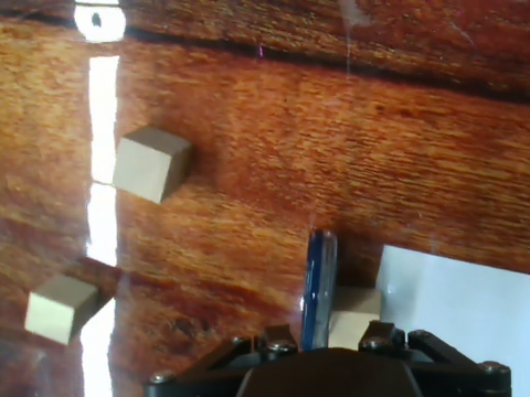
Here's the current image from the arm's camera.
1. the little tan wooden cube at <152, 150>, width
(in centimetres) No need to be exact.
~4 cm.
